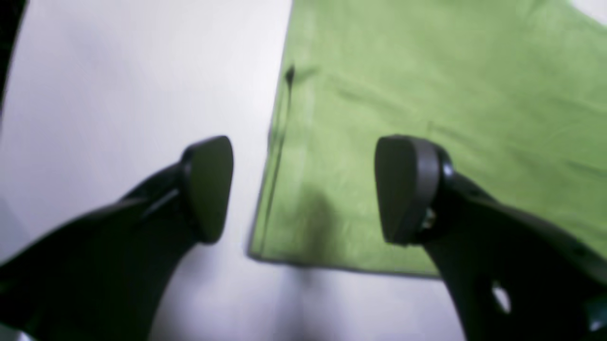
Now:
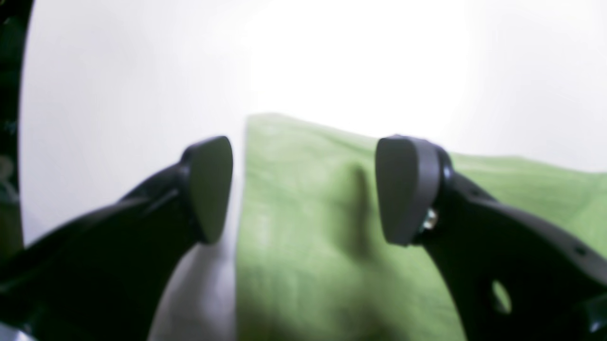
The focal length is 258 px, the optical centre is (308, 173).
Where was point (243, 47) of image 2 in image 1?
[219, 81]
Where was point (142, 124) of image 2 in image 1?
[121, 130]
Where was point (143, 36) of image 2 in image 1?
[134, 59]
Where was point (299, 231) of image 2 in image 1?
[248, 231]
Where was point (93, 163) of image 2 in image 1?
[67, 159]
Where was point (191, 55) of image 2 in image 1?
[174, 80]
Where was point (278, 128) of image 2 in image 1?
[240, 147]
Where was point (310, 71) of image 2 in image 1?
[270, 107]
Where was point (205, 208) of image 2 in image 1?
on the gripper
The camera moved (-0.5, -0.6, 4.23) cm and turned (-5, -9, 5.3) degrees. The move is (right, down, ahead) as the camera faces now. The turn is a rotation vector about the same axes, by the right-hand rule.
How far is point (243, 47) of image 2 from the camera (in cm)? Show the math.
Same point in image 1: (219, 81)
Lens distortion: small
Without the rotation = (219, 81) rotated by (5, 9, -5.3) degrees = (251, 66)
Disparity in y = 66 - 47 = 19 px
Pixels from centre = 66 - 173 = -107 px
Depth = (focal length * move down - pixels from centre * move ahead) / disparity = (258 * (-0.6) - (-107) * 4.23) / 19 = (-154.8 - (-452.61)) / 19 = 297.81 / 19 = 15.7 cm
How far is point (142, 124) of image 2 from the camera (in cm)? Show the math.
Same point in image 1: (121, 130)
Lens distortion: small
Without the rotation = (121, 130) rotated by (5, 9, -5.3) degrees = (171, 126)
Disparity in x = 171 - 142 = 29 px
Pixels from centre = 171 - 308 = -137 px
Depth = (focal length * move right - pixels from centre * move ahead) / disparity = (258 * (-0.5) - (-137) * 4.23) / 29 = (-129 - (-579.51)) / 29 = 450.51 / 29 = 15.5 cm
